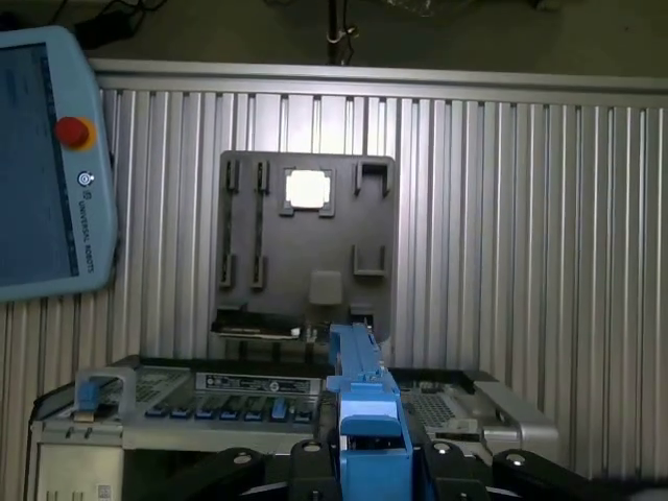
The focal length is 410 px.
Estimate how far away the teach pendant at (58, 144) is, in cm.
45.1
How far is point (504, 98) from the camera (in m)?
0.50
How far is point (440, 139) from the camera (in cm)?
49.3
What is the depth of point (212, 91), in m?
0.49
